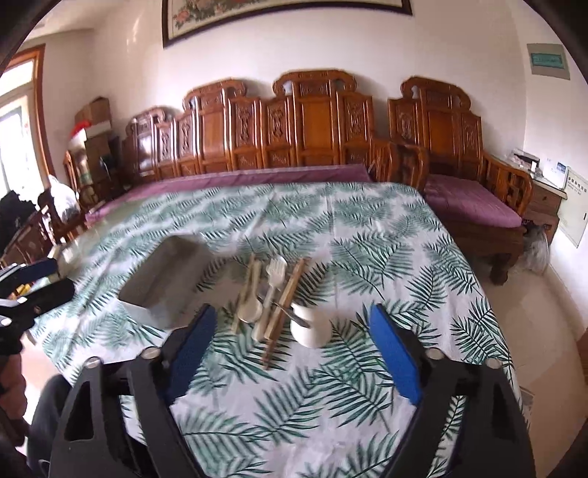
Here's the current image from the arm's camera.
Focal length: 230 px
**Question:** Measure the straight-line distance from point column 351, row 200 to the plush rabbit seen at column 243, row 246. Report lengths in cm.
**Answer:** can't see any plush rabbit

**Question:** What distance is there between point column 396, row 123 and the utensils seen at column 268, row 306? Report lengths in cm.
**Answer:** 133.3 cm

